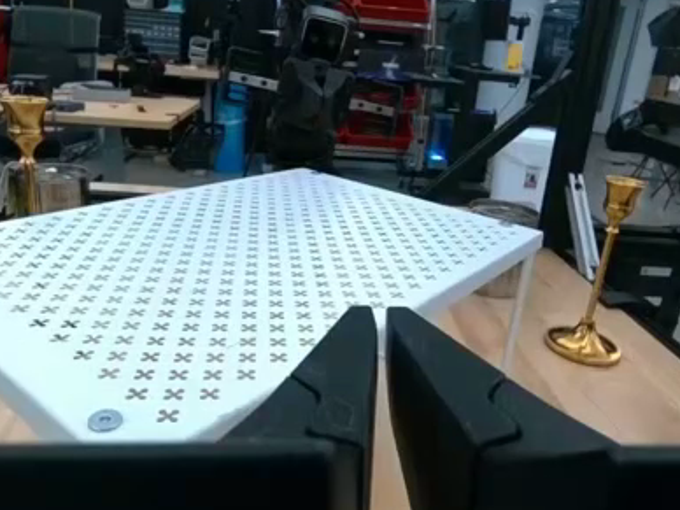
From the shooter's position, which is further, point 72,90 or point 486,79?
point 486,79

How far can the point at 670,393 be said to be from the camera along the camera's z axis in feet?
1.542

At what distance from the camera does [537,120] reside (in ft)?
2.578

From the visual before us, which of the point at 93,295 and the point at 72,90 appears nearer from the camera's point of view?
the point at 93,295

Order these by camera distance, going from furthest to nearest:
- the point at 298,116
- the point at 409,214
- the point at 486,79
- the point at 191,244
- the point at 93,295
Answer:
the point at 486,79, the point at 298,116, the point at 409,214, the point at 191,244, the point at 93,295

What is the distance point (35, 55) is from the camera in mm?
2369

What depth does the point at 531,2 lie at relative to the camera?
391.2cm

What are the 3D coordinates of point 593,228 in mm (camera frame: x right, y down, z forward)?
(329, -34, 740)

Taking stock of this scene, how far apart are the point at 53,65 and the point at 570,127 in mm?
2347

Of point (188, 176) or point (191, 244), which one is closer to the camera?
point (191, 244)

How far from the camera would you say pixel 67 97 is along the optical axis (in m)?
2.116

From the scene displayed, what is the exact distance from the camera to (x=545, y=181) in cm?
78.6

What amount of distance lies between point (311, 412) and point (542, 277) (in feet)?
2.190

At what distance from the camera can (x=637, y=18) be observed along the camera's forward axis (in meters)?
3.867

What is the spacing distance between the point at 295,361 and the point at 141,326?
0.062 meters

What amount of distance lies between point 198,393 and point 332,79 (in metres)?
0.415

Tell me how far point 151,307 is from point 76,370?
5.1cm

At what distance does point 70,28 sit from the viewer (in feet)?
8.047

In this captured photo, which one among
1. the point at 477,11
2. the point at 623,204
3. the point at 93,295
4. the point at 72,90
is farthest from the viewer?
the point at 477,11

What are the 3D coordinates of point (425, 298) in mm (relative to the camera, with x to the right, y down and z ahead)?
(39, 20, 266)

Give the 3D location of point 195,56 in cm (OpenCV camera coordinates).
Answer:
(-86.5, -118.2, 333.0)

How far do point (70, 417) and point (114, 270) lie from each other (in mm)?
110

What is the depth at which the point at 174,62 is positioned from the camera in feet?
10.679
